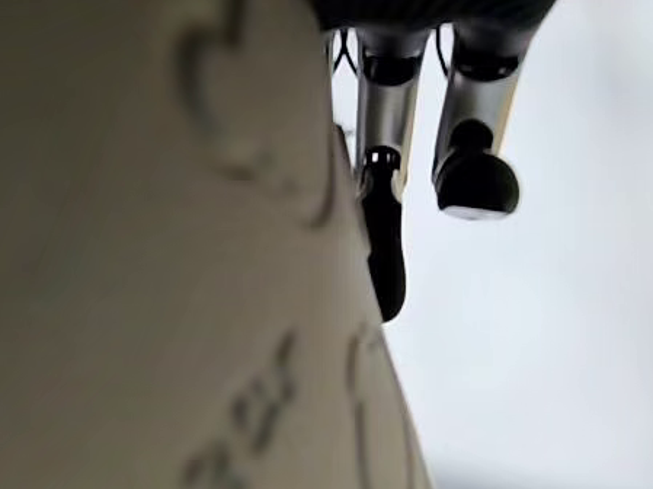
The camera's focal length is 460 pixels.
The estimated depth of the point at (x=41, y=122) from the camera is 60 mm.
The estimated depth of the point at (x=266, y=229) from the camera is 70 mm.
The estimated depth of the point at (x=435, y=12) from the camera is 71 mm.
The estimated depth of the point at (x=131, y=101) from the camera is 68 mm.
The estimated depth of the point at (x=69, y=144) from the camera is 63 mm.
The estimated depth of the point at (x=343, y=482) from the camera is 76 mm.
